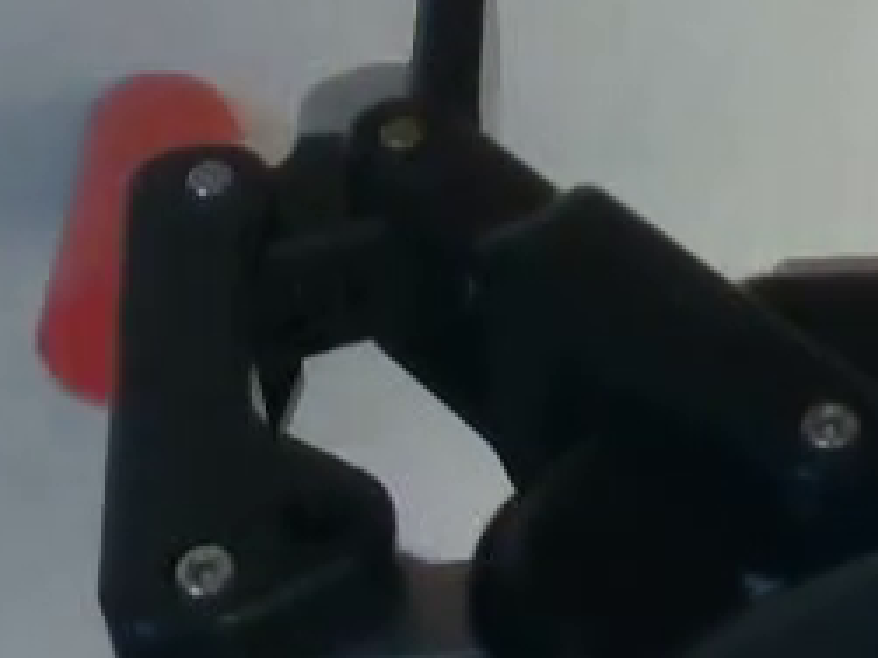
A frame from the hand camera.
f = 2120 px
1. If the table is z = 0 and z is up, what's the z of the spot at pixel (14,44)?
It's 0.000 m up.
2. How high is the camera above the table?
It's 0.333 m up.
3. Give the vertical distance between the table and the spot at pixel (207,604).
It's 0.233 m up.
